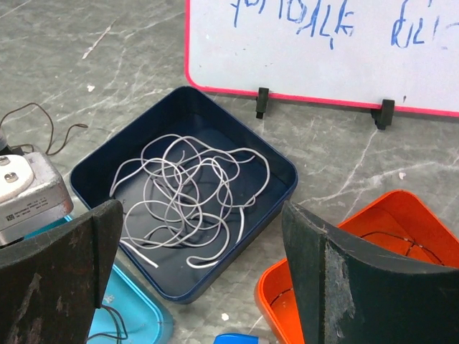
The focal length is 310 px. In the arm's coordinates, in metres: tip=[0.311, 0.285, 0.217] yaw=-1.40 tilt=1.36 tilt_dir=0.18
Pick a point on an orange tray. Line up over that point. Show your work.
Orange tray: at (396, 222)
Going straight down, the gripper lands at: (215, 270)
Offset right in the image ≈ 0.199 m
Offset up in the image ≈ 0.057 m
Image right, in the arm's axes = (cos(yaw), sin(yaw)) = (cos(-1.40), sin(-1.40)) = (0.170, -0.985)
Image up, in the arm's axes = (-sin(yaw), cos(yaw)) = (0.985, 0.170)
Move = offset right × image right + offset up × image up = 0.199 × (0.170, -0.985) + 0.057 × (0.985, 0.170) = (0.090, -0.186) m
New position = tip + move = (0.311, 0.285) + (0.090, -0.186) = (0.401, 0.099) m
Length of the move = √(0.090² + (-0.186)²) = 0.207 m
Lined up before moving (within 0.02 m)? 0.207 ≥ 0.02, so no
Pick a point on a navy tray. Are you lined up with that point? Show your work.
Navy tray: at (187, 114)
Going straight down, the gripper lands at: (215, 270)
Offset right in the image ≈ -0.040 m
Offset up in the image ≈ 0.212 m
Image right, in the arm's axes = (cos(yaw), sin(yaw)) = (cos(-1.40), sin(-1.40)) = (0.170, -0.985)
Image up, in the arm's axes = (-sin(yaw), cos(yaw)) = (0.985, 0.170)
Move = offset right × image right + offset up × image up = -0.040 × (0.170, -0.985) + 0.212 × (0.985, 0.170) = (0.202, 0.075) m
New position = tip + move = (0.311, 0.285) + (0.202, 0.075) = (0.513, 0.360) m
Length of the move = √(0.202² + 0.075²) = 0.215 m
Lined up (within 0.02 m)? 0.215 ≥ 0.02, so no
